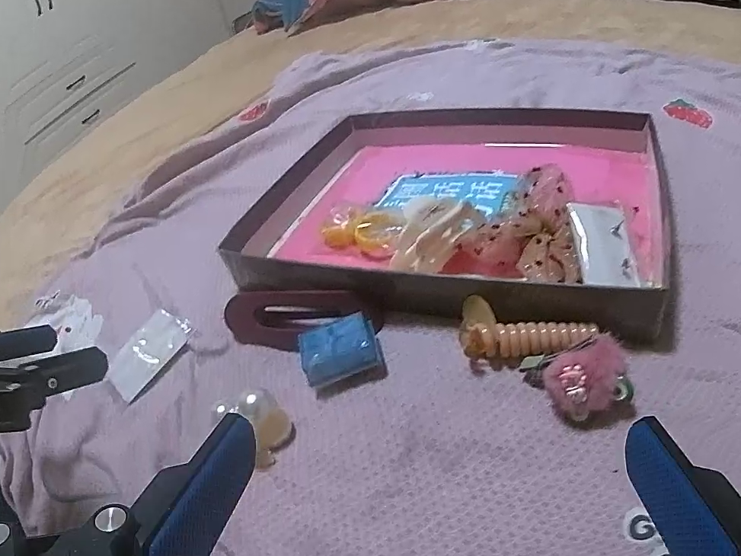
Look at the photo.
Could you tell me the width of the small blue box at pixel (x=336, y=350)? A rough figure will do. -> About 5 centimeters
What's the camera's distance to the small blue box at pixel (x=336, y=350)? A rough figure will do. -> About 25 centimeters
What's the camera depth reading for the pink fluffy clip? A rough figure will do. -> About 20 centimeters
